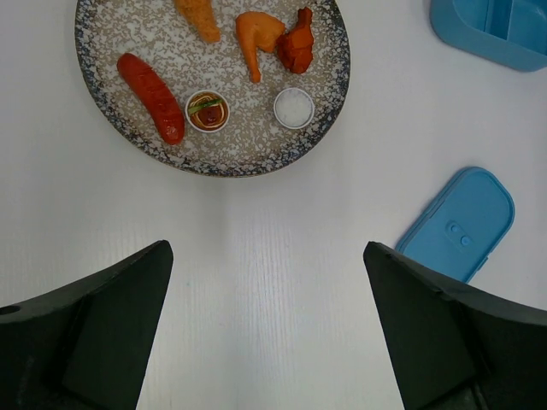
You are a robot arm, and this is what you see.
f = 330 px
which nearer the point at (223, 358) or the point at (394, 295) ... The point at (394, 295)
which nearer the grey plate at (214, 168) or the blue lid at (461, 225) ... The grey plate
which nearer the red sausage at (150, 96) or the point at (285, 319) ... The red sausage at (150, 96)
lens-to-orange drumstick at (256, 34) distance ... 339 millimeters
